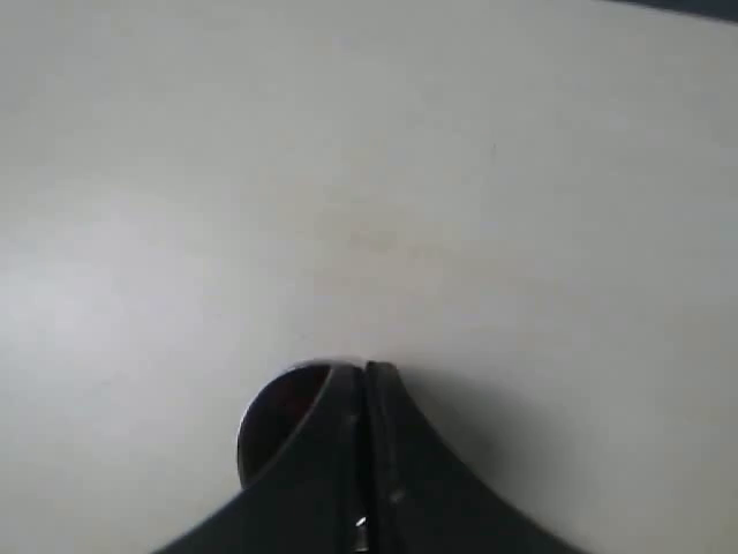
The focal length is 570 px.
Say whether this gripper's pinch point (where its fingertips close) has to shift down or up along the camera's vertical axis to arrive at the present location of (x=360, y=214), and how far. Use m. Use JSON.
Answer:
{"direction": "up", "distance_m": 0.054}

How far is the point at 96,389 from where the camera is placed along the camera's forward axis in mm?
332

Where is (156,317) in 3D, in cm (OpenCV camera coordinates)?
(-12.4, 3.8, 33.5)

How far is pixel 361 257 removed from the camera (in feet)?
1.052

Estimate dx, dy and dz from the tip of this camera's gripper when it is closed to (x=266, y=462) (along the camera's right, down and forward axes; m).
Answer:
(-0.041, 0.056, 0.119)

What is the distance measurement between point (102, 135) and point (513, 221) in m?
0.265

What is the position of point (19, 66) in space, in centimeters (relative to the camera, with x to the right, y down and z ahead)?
(-24.0, -12.8, 39.6)

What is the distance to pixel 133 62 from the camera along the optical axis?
0.379 meters

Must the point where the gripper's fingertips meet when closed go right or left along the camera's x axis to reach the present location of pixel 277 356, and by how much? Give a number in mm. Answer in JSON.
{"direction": "left", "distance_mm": 50}

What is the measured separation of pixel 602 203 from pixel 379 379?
0.237m

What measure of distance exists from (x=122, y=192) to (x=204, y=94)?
0.080 meters

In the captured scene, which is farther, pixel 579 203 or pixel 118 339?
pixel 118 339

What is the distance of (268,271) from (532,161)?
16.1cm

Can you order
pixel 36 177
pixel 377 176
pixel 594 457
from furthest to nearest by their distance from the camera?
pixel 36 177 > pixel 377 176 > pixel 594 457

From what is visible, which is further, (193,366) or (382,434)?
(193,366)

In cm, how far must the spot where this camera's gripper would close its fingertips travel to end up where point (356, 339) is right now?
19.2

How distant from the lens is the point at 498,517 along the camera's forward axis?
0.066 metres

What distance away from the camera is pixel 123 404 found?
32.7 cm

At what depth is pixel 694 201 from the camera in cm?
29.6

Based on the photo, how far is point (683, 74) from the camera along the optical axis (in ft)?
1.019

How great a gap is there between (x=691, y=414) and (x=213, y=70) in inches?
13.06

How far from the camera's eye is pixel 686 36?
31.4 cm

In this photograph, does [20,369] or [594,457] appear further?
[20,369]

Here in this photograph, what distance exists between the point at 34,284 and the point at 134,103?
0.426ft

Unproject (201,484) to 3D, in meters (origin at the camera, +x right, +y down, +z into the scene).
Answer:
(-0.090, 0.125, 0.309)

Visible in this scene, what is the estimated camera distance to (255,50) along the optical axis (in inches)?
14.30

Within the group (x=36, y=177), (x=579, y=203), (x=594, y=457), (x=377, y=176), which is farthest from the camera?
(x=36, y=177)
